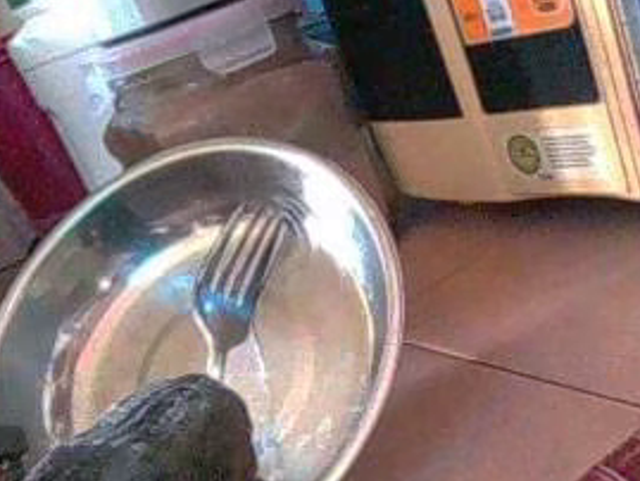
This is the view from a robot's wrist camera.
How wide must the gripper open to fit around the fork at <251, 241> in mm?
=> 25 mm
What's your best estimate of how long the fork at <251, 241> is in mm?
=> 54 mm
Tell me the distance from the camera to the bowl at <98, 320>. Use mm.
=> 360 mm
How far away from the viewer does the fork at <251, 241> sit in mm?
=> 355 mm
